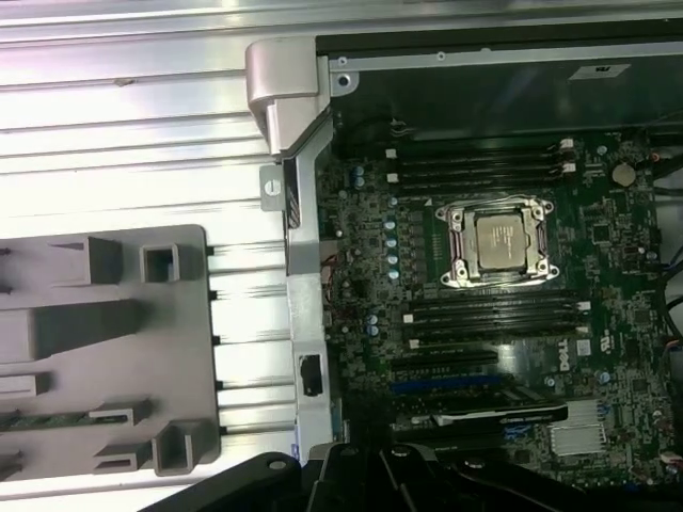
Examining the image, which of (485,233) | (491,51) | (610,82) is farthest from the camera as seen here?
(485,233)

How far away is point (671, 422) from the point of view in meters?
0.357

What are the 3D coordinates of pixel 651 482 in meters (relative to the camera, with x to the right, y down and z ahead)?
(0.259, 0.183, 0.347)

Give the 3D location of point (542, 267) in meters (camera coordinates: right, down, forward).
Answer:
(0.172, 0.004, 0.356)

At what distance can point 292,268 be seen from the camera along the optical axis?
20.9 centimetres

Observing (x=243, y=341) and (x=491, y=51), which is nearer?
(x=491, y=51)

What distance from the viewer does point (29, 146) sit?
0.375m

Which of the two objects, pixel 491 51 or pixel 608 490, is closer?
pixel 491 51

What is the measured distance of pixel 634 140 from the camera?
1.198 ft

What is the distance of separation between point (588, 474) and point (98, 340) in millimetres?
409

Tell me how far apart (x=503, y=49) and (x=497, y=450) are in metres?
0.306

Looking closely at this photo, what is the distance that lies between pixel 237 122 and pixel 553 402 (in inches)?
13.38

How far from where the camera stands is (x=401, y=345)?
356 millimetres

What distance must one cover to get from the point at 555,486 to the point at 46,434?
40.9 cm

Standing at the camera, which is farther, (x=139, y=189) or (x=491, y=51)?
(x=139, y=189)

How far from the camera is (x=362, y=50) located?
0.692 feet

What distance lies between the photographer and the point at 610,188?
0.363 metres

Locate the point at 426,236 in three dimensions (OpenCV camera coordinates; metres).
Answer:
(0.074, -0.022, 0.360)

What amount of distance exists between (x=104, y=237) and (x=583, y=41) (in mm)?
377

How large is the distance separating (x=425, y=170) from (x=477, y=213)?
0.189 ft

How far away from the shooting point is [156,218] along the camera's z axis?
0.375m

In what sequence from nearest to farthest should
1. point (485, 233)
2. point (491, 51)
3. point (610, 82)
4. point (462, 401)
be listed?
point (491, 51) → point (610, 82) → point (462, 401) → point (485, 233)

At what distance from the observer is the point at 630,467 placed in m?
0.355
